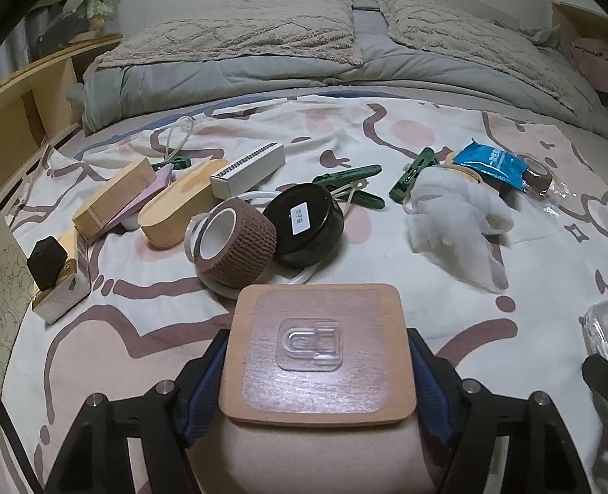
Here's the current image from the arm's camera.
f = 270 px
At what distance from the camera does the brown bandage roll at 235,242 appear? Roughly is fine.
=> Around 12 cm
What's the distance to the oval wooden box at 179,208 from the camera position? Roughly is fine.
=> Around 17 cm
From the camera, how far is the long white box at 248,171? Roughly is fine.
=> Around 18 cm
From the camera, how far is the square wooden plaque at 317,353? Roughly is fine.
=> Around 9 cm
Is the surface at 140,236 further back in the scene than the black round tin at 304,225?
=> Yes
